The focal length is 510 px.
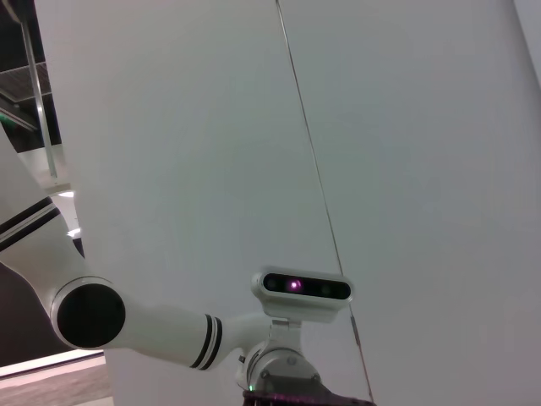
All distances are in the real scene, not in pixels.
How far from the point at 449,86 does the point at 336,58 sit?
0.197m

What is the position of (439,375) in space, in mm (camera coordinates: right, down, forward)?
(262, 277, 832)

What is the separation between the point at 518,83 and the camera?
0.871 m

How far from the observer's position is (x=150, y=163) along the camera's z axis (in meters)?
0.874

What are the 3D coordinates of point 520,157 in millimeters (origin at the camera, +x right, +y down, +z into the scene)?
(407, -78, 863)

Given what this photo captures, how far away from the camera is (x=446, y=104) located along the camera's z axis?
2.851 feet

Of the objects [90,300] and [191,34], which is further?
[191,34]

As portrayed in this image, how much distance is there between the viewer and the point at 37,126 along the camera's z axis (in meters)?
4.171

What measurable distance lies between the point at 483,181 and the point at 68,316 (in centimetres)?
68.0

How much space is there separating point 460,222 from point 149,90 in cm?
57.0

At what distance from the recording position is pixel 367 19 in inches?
34.46

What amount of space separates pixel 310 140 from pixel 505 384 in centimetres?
50.5

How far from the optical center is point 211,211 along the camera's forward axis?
86.3 centimetres

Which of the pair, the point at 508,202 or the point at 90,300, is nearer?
the point at 90,300

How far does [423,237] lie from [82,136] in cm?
60.3

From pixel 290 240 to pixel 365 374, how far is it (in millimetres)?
249

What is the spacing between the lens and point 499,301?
2.765 ft

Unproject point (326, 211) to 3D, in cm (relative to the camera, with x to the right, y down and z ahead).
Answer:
(8.5, 1.2, 85.7)

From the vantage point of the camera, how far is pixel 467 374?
0.832 m

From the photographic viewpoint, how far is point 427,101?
2.852 ft

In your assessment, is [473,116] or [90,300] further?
[473,116]
